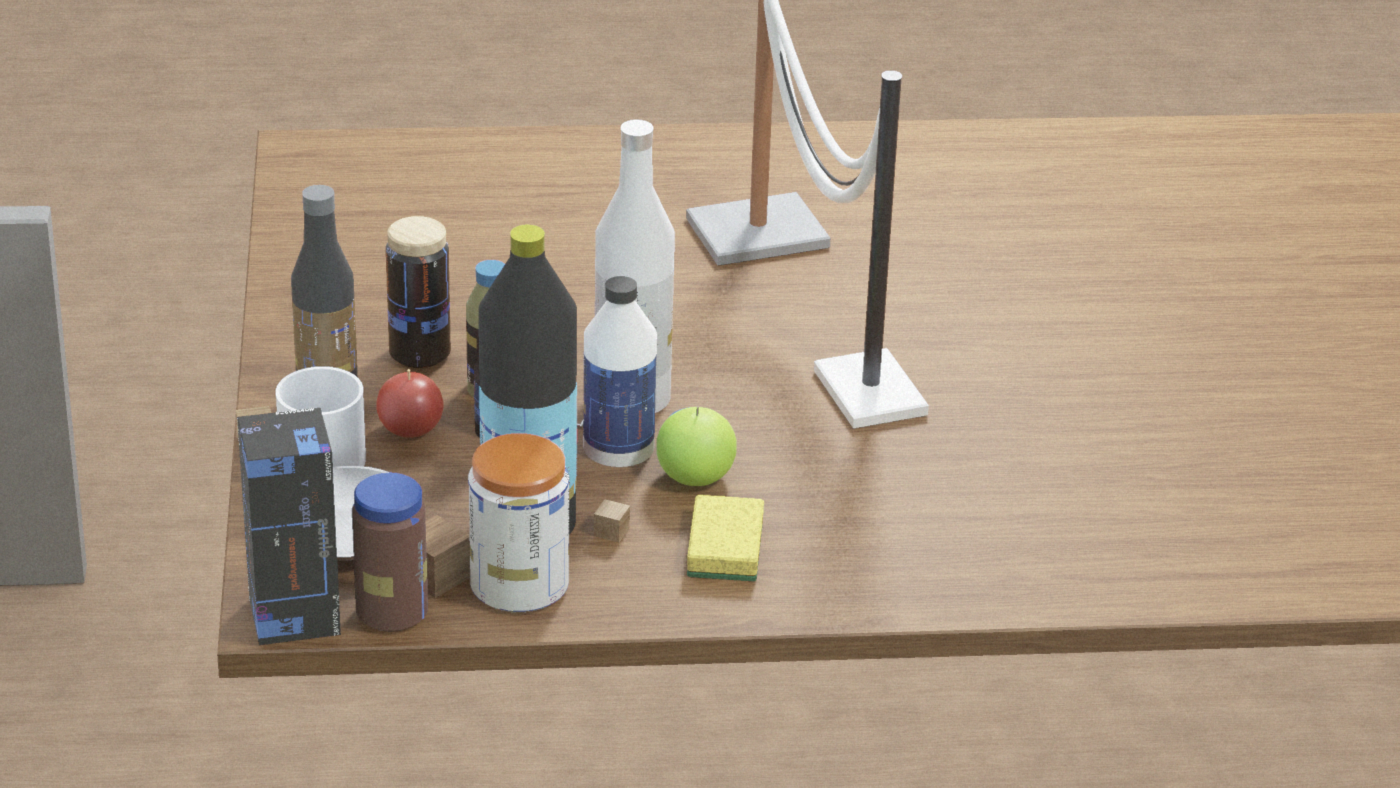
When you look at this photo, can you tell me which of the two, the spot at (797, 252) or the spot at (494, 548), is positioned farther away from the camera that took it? the spot at (797, 252)
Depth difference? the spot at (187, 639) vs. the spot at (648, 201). approx. 1.23 meters
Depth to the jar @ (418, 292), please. approx. 3.07 meters
